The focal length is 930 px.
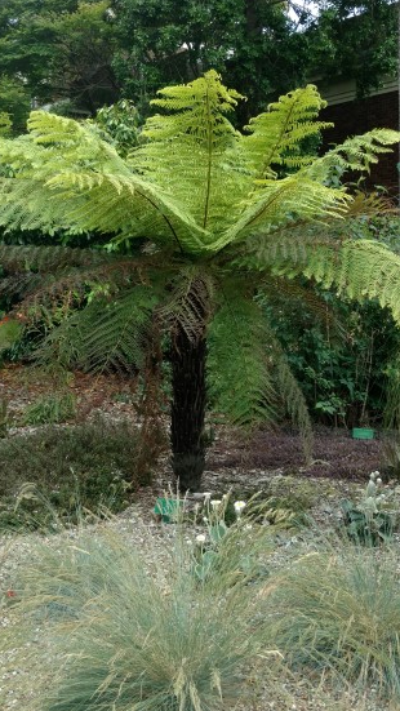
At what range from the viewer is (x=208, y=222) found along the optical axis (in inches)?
166

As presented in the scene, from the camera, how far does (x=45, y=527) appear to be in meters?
4.04

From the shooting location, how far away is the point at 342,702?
261 cm

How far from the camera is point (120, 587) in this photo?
2.85 m

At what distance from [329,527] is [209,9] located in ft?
38.2

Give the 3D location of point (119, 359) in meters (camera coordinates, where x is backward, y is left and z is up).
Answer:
(-4.10, 0.35, -0.02)

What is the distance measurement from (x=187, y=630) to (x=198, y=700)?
0.27m

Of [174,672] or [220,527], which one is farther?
[220,527]

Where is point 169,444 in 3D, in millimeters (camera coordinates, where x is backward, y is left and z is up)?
(-5426, 175, -509)

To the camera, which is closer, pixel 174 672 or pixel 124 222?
pixel 174 672

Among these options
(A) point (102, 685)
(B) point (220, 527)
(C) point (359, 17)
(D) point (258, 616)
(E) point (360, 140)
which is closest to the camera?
(A) point (102, 685)

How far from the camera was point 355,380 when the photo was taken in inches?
276

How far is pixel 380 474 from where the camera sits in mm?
5194

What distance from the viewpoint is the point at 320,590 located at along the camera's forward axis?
10.0 ft

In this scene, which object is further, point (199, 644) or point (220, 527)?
point (220, 527)

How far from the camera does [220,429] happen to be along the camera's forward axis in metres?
6.47

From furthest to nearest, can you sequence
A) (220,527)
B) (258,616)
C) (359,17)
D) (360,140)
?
(359,17) → (360,140) → (220,527) → (258,616)

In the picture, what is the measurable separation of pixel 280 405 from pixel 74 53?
587 inches

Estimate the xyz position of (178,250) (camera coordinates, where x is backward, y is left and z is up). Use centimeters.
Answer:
(-429, 10, 48)

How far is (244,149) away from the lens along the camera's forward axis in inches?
162

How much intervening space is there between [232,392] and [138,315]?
561mm

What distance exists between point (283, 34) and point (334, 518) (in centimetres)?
1211

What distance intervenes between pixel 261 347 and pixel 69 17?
617 inches
